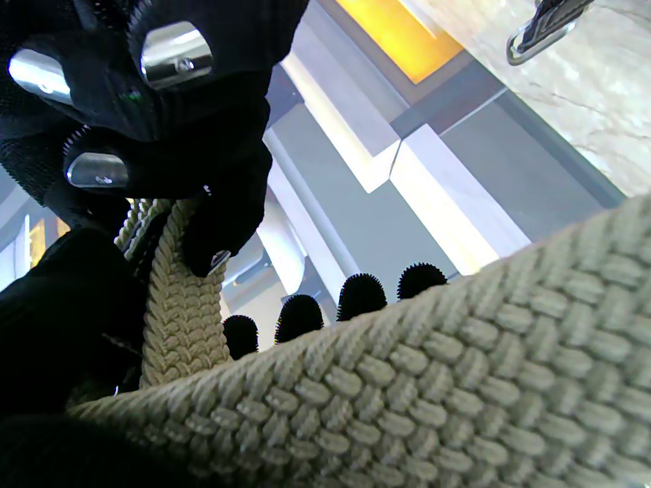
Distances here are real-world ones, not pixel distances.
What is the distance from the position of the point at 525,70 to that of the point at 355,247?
0.23m

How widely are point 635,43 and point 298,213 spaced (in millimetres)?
345

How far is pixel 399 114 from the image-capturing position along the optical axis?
1.523ft

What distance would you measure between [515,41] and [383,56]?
297mm

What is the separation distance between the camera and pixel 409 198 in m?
0.43

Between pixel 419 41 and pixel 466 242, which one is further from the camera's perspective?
pixel 419 41

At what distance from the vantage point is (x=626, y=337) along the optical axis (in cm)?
4.1

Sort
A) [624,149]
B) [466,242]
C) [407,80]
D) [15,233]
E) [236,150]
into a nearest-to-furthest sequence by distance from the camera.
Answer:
[236,150]
[624,149]
[466,242]
[407,80]
[15,233]

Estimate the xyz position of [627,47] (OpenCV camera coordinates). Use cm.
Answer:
(16.5, -10.7, 21.9)

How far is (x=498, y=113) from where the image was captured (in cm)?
42.5

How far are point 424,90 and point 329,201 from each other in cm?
17.3

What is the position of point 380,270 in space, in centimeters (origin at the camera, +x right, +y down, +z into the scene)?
(6.1, 3.1, 42.4)

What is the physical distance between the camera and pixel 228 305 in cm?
49.0

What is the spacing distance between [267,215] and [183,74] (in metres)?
0.43

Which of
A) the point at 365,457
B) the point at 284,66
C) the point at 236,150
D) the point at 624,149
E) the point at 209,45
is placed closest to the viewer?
the point at 365,457

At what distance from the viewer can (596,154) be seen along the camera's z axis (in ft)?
1.16

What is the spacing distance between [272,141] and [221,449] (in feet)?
1.69

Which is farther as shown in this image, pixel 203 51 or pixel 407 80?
pixel 407 80

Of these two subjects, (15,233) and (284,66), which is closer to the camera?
(284,66)

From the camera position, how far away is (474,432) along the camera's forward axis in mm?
44

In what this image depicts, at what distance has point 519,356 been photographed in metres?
0.04

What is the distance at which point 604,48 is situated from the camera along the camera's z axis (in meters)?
0.24

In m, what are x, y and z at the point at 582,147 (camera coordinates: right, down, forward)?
(0.239, -0.090, 0.369)
